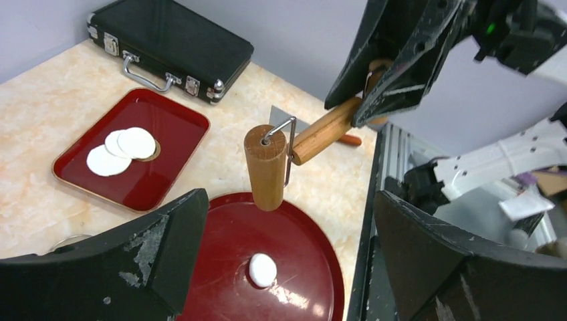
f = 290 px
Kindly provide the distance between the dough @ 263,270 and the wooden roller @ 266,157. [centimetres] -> It's about 31.9 cm.
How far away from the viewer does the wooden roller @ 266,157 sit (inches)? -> 7.7 in from the camera.
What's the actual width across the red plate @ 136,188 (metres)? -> 0.166 m
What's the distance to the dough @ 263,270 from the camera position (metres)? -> Around 0.459 m.
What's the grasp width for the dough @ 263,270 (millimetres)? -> Close to 44 mm.
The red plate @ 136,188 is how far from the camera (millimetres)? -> About 471 mm from the camera.
